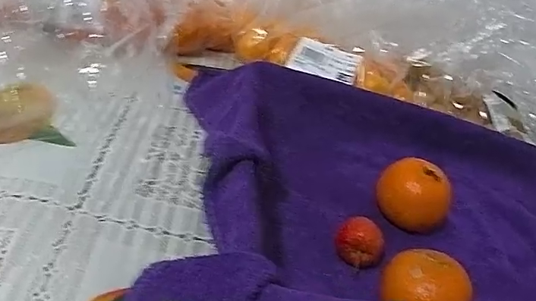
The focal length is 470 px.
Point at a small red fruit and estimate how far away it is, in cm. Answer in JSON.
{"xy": [358, 241], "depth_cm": 21.9}
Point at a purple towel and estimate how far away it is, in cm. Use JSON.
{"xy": [299, 148], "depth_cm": 29.8}
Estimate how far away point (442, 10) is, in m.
0.424
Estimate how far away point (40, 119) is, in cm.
24.8
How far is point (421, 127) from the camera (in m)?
0.346
